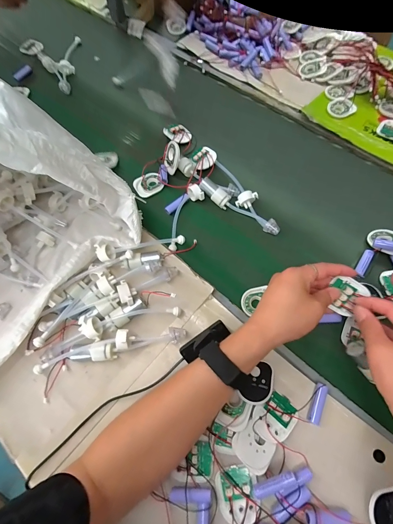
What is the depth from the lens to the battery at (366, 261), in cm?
44.8
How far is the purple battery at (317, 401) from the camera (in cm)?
35.8
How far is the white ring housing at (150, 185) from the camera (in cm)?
53.2
